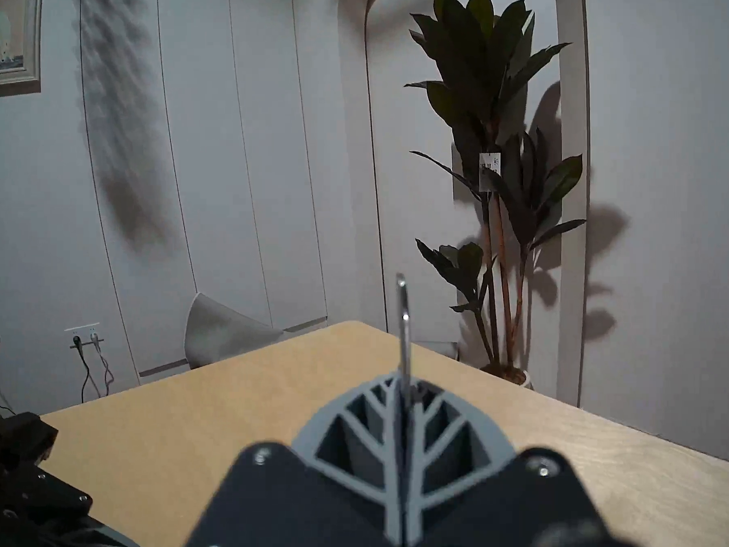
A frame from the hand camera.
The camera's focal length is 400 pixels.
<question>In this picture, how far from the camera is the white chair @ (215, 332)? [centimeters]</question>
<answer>218.0 cm</answer>
